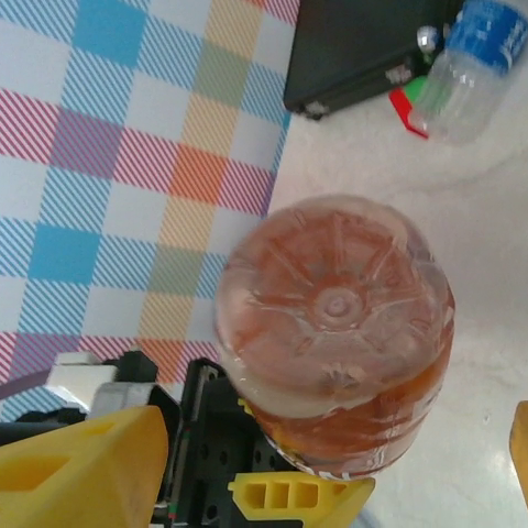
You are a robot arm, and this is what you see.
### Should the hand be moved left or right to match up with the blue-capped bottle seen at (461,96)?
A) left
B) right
B) right

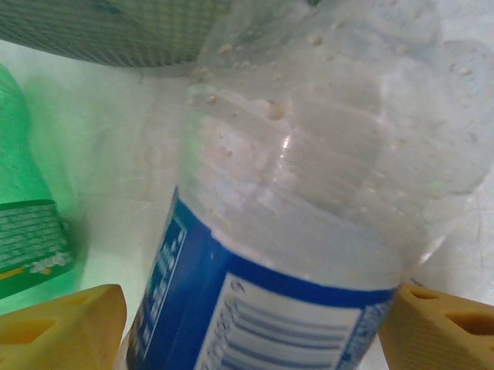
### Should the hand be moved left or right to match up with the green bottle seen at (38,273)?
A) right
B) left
B) left

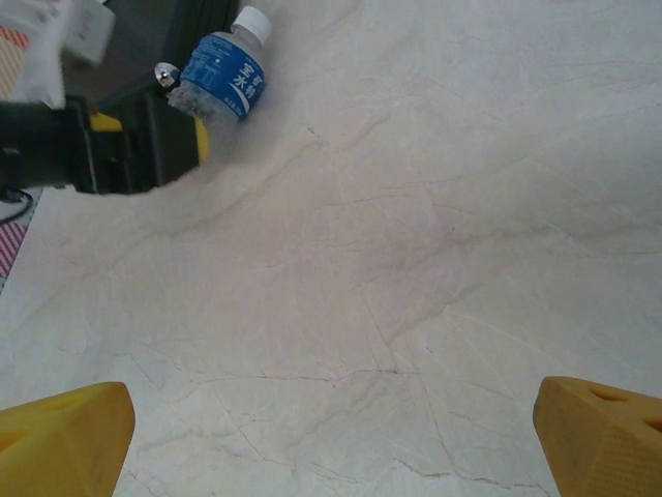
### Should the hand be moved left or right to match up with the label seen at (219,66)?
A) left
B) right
A) left

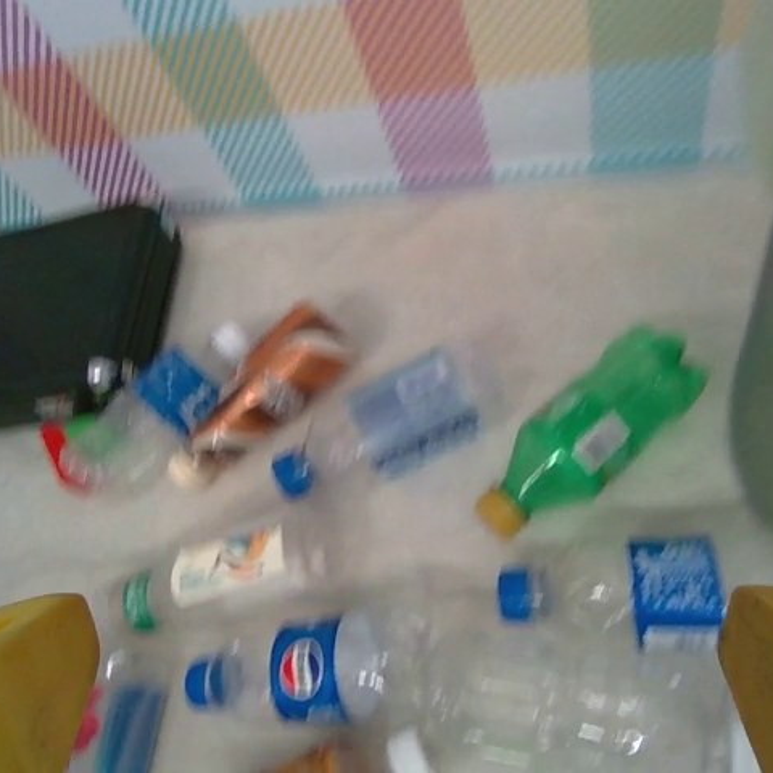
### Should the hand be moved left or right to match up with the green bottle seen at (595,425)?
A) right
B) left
A) right

